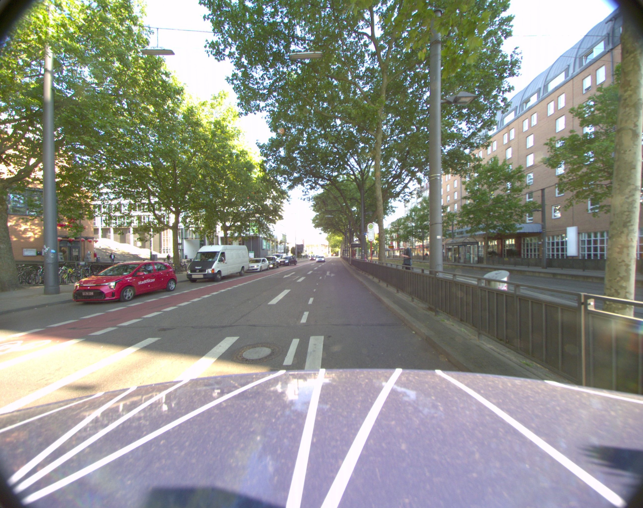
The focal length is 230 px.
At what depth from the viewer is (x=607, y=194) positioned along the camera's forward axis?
45.4ft

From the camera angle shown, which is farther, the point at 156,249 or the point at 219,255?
the point at 156,249

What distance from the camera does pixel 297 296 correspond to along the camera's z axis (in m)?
9.18

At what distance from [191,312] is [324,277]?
33.7 ft

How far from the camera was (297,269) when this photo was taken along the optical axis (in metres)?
26.1

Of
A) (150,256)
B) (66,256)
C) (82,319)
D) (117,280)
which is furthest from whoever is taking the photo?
(150,256)

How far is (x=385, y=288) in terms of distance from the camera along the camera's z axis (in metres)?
9.49

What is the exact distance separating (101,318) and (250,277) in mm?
11295

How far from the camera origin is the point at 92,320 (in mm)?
6495

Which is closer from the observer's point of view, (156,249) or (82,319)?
(82,319)

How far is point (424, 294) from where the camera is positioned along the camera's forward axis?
5.34m

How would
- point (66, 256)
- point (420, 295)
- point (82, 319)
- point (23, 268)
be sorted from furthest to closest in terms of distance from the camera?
point (66, 256)
point (23, 268)
point (82, 319)
point (420, 295)

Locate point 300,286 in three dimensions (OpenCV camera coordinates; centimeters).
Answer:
(-121, 160, 1195)

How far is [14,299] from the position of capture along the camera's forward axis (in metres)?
8.98

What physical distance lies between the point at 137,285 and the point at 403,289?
32.6 feet

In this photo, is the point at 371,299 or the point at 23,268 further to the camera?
the point at 23,268

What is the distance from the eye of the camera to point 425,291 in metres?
5.27

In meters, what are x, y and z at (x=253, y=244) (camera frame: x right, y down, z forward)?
(-18.09, -3.18, 59.36)

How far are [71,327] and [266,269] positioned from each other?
1954cm

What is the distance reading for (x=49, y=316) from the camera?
7.04 metres

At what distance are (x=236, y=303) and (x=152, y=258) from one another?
176 ft

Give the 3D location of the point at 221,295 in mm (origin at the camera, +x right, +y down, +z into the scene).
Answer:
(-4545, 1727, 10149)

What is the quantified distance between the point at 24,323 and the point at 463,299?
11.1m
